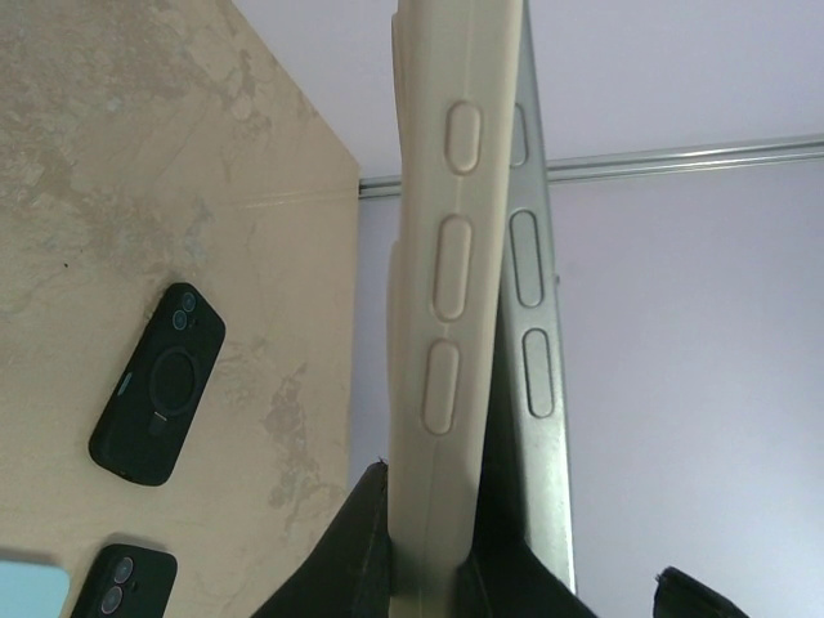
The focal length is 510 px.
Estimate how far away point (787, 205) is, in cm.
73.9
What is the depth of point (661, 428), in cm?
72.2
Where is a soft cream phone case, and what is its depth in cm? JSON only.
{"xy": [456, 45], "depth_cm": 5.1}
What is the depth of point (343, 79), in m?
0.624
